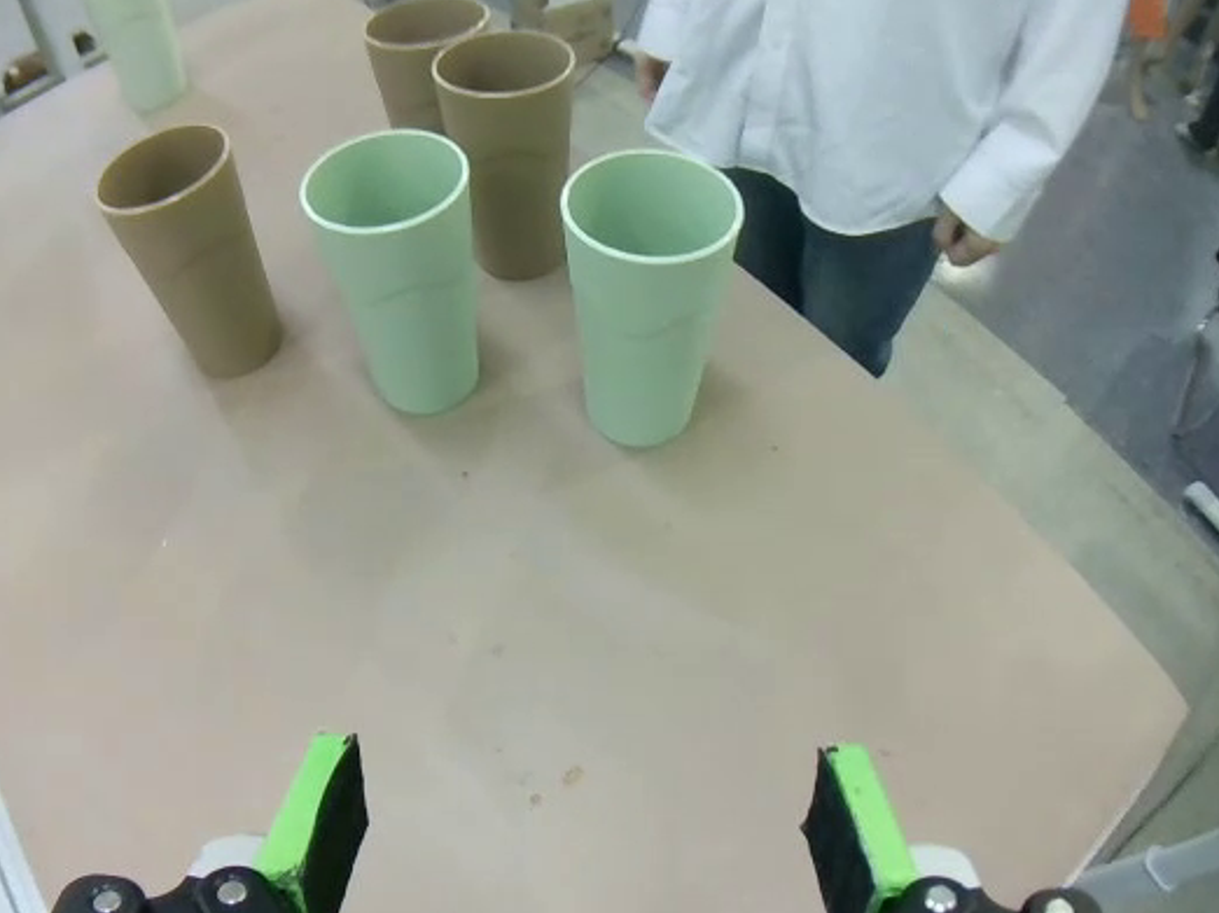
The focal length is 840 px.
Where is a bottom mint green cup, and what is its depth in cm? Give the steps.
Position in the image: (655, 220)
Edges: (578, 306), (726, 287)
Apparent span = sqrt((726 - 578)**2 + (306 - 287)**2) = 149 px
Actual span ~ 7.5 cm
Distance = focal length * actual span / apparent span = 840 * 7.5 / 149 = 42.3 cm
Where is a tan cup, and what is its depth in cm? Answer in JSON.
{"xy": [171, 201], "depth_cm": 41.2}
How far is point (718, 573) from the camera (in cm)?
45.9
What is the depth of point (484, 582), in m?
0.464
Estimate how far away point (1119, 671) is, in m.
0.408
